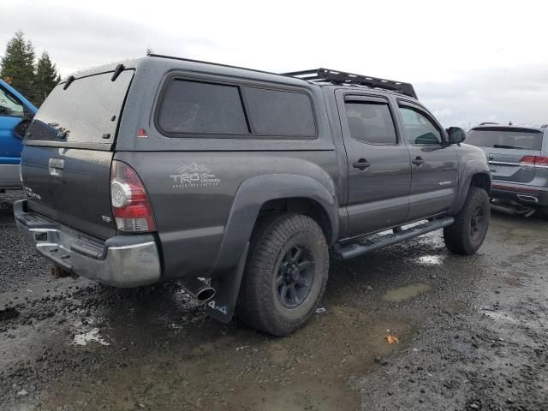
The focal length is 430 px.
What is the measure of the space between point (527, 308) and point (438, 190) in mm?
1467

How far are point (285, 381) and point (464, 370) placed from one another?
1.21m

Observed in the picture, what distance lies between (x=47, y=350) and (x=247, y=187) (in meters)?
1.72

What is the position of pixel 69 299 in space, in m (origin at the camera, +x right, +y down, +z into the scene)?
(-1.75, 0.80, 3.67)

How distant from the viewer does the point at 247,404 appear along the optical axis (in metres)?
2.42

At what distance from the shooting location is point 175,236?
2.49 metres

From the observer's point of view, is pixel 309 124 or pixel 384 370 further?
pixel 309 124

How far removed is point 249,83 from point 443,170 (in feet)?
9.12

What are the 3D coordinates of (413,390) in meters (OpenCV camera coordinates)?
(0.85, 1.13, 2.61)

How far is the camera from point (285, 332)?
3131 mm

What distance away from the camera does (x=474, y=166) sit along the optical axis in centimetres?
526

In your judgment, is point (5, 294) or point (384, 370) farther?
point (5, 294)

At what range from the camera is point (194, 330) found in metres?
3.24

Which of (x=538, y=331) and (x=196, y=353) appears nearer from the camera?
(x=196, y=353)

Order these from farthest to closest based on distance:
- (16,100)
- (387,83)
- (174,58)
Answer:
(16,100) → (387,83) → (174,58)

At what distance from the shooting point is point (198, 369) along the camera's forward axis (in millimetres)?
2740

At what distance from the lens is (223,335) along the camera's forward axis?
319cm

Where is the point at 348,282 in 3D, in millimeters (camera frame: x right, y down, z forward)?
(759, 794, 4387)

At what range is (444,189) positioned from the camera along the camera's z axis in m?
4.86

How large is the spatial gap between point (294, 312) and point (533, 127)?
6568 mm

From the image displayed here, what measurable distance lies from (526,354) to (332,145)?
82.9 inches

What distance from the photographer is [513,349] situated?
316cm

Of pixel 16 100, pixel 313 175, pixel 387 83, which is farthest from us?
pixel 16 100
